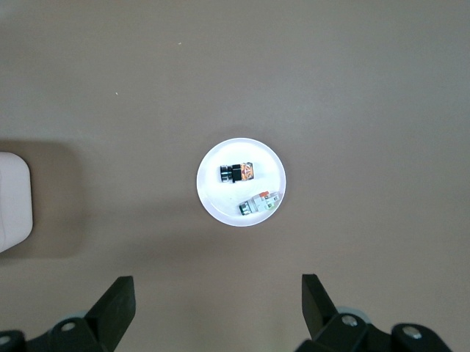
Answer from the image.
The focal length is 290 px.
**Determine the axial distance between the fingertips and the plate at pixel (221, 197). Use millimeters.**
439 mm

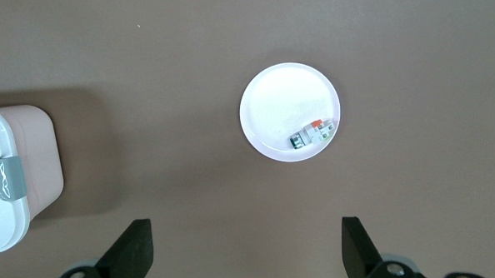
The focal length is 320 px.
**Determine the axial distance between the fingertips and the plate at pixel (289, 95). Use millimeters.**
443 mm

